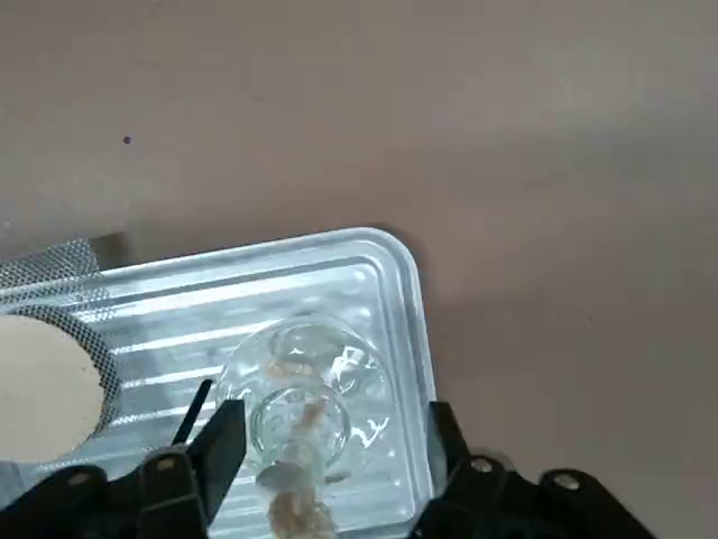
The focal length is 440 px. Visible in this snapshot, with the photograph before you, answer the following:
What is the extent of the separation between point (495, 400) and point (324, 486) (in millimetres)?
110

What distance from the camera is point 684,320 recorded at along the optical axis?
0.237 metres

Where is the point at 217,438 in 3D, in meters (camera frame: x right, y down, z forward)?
(-0.039, 0.045, 0.119)

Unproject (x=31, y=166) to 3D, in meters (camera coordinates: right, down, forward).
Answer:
(-0.161, -0.053, 0.210)

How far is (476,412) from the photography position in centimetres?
24.6

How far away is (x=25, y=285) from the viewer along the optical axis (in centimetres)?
21.4

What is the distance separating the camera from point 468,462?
0.103m

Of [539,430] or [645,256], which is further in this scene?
[539,430]

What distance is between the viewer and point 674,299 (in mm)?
235

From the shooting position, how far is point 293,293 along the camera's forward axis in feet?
0.740

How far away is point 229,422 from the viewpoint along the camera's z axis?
0.129 m

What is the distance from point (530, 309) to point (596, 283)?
0.038 metres

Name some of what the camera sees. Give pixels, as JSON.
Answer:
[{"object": "small glass lamp", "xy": [301, 393]}]

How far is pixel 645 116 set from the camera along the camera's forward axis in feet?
0.697

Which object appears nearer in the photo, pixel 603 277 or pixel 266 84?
pixel 266 84

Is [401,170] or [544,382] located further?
[544,382]

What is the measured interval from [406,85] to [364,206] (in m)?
0.060

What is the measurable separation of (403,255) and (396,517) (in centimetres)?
15.9
